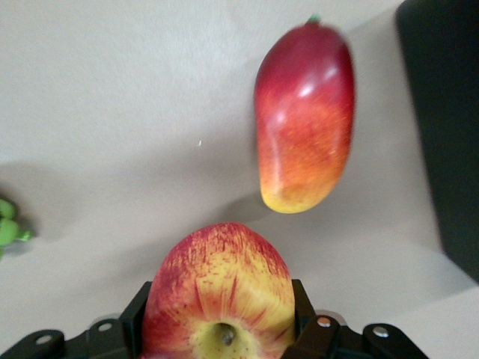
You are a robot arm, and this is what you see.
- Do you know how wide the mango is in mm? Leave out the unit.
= 59
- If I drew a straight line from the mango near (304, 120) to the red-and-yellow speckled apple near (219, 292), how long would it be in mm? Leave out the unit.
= 103
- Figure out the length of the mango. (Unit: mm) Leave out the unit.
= 113
